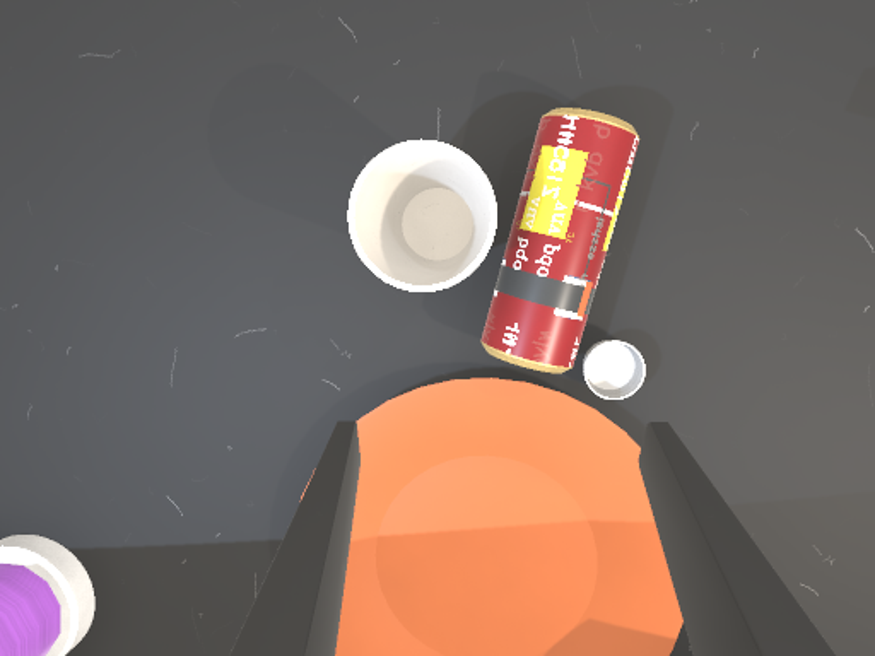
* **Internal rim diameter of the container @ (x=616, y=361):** 3 cm
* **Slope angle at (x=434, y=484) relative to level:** 0 degrees
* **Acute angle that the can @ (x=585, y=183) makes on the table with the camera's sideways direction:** 76 degrees
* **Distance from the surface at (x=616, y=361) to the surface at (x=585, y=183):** 11 cm
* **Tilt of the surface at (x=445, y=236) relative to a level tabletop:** 0 degrees
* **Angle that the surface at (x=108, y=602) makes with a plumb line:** 90 degrees
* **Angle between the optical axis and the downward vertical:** 9 degrees
